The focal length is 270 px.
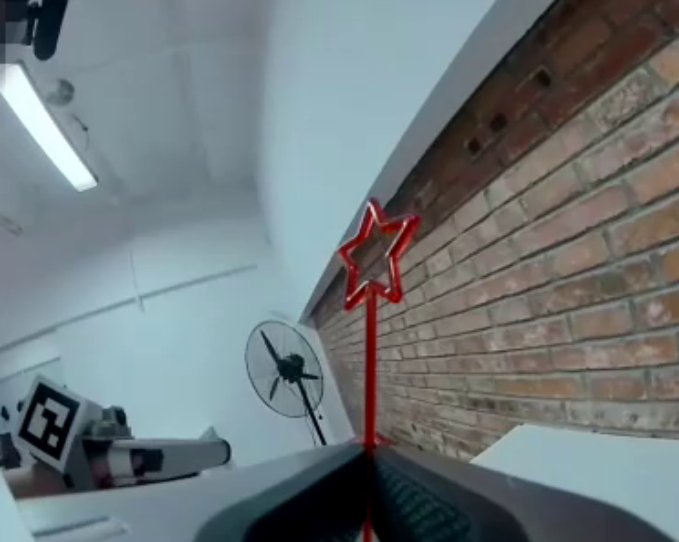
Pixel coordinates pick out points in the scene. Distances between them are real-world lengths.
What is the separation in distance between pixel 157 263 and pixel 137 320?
0.596m

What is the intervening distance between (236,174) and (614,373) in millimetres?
3308

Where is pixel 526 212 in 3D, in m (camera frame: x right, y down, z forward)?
(0.342, -0.119, 0.446)

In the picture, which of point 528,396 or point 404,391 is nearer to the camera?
point 528,396

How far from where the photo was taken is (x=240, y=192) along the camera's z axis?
3.078 metres

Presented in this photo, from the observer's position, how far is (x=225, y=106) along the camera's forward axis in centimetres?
209.2

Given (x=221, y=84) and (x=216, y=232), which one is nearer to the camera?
(x=221, y=84)

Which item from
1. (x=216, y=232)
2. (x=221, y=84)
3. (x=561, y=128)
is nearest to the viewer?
(x=561, y=128)

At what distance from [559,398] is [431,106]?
0.622m

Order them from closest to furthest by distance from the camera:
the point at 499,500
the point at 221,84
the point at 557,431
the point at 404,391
the point at 499,500, the point at 557,431, the point at 404,391, the point at 221,84

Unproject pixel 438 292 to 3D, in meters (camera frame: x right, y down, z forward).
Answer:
(0.281, 0.058, 0.747)

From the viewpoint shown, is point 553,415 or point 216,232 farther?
point 216,232

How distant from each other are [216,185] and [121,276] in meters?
1.385

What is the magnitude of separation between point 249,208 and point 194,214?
594 mm

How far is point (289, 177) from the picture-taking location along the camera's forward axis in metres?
1.502

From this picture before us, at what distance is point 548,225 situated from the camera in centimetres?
40.7

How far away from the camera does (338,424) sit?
240.0cm

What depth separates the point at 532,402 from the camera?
18.86 inches

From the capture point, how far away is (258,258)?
2.872m

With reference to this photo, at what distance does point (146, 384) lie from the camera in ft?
7.326

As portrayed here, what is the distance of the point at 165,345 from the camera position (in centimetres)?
238.8

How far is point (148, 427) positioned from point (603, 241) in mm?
3220

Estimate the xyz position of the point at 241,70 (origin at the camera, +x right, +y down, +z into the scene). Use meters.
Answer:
(-0.732, -1.479, 1.818)
